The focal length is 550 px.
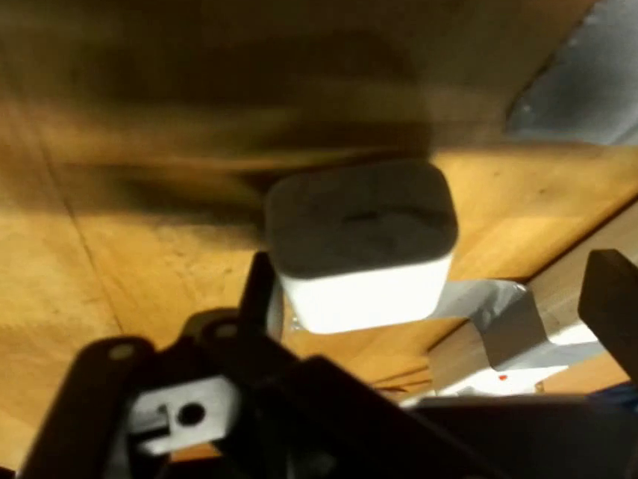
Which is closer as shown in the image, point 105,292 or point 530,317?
point 105,292

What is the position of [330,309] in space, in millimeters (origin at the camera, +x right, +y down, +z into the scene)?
(3, 17, 135)

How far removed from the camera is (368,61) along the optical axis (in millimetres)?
98

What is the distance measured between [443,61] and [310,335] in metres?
0.17

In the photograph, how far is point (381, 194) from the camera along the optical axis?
0.406ft

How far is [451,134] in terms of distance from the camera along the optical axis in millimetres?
120

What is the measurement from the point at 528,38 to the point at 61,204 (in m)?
0.10

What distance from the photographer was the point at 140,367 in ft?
0.33

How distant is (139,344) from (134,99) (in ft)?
0.15

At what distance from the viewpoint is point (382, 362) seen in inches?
12.08

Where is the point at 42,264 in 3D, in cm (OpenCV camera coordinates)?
(-7.5, 0.7, 15.3)

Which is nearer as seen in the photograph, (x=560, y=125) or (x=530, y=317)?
(x=560, y=125)

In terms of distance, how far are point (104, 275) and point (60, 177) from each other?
0.05 meters

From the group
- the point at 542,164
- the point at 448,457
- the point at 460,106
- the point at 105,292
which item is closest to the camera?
the point at 448,457

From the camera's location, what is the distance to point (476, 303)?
228 mm

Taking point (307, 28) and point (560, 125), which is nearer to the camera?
point (307, 28)

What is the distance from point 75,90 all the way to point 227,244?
0.07 metres

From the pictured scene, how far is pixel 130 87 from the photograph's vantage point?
0.10 m

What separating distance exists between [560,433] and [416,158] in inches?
2.64

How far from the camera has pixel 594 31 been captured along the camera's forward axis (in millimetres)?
97

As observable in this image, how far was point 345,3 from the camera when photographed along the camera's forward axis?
0.09 metres

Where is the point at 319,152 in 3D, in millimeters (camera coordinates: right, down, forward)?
(0, -19, 121)

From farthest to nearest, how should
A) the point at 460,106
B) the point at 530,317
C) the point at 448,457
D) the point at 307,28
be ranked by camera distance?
the point at 530,317 → the point at 460,106 → the point at 307,28 → the point at 448,457
